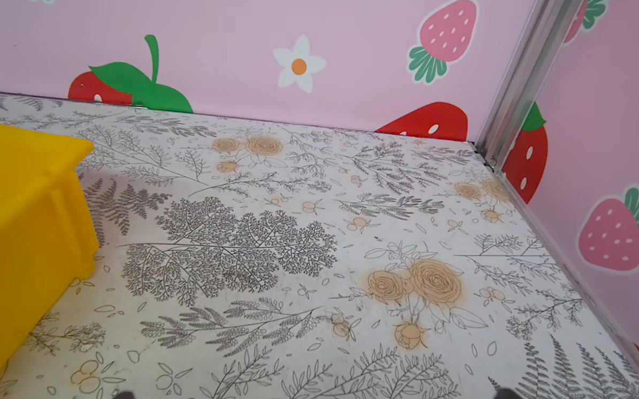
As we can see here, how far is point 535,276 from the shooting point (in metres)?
0.299

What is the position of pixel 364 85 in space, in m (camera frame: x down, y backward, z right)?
(-0.135, -0.463, 0.057)

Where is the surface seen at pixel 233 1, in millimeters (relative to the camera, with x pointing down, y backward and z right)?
(-207, -408, -96)

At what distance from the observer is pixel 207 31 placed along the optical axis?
42.3 cm

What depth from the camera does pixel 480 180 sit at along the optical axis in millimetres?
405

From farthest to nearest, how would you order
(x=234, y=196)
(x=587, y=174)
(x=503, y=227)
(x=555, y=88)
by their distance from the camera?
(x=555, y=88) → (x=587, y=174) → (x=503, y=227) → (x=234, y=196)

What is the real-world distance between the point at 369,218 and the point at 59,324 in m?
0.237

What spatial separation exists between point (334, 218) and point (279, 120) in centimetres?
21.4

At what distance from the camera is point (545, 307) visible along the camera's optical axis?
10.76 inches

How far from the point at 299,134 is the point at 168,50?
0.183 m

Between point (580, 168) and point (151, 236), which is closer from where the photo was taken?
point (151, 236)

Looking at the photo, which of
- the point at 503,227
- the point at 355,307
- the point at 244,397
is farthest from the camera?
the point at 503,227

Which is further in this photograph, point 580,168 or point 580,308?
point 580,168

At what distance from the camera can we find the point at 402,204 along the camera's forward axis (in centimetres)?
35.0

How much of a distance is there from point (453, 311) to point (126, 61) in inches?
17.30

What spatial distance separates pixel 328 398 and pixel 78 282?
0.567ft

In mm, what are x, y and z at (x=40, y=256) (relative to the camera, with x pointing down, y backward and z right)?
(29, -189, -149)

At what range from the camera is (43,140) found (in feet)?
0.689

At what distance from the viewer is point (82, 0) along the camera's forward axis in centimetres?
39.9

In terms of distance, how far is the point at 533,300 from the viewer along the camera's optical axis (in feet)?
0.908

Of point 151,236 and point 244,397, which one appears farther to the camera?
point 151,236

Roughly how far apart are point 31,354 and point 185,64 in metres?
0.341

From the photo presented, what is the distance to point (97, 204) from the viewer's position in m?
0.288
